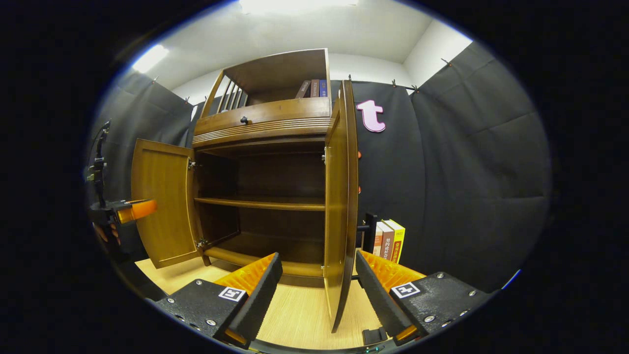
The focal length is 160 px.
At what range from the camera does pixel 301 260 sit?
6.93 inches

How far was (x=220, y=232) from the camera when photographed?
207 millimetres

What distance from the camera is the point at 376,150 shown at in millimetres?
284

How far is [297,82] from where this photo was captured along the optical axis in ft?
0.793

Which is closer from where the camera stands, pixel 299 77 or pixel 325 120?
pixel 325 120

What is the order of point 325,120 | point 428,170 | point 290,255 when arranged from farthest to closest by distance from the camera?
point 428,170 → point 290,255 → point 325,120

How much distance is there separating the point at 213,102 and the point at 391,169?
0.473 meters

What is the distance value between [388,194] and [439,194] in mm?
110

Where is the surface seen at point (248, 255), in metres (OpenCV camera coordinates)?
(-0.088, 0.113, 0.173)

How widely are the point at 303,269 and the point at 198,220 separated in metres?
0.156

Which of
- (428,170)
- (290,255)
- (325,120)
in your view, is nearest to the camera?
(325,120)

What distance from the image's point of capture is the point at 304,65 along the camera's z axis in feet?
0.616

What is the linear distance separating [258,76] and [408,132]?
32.3 centimetres

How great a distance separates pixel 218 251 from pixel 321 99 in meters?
0.250

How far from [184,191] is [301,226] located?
0.622 ft

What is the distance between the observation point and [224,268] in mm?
167

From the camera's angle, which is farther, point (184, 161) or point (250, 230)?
point (250, 230)

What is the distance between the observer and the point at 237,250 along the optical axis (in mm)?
183

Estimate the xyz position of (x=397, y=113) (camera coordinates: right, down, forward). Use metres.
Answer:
(0.181, -0.169, 0.283)

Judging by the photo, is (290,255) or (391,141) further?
(391,141)

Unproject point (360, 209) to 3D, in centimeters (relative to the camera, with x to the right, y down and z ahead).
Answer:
(8.4, 6.1, 28.3)

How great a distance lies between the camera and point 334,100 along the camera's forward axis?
0.294m

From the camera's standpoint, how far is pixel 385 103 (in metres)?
0.288
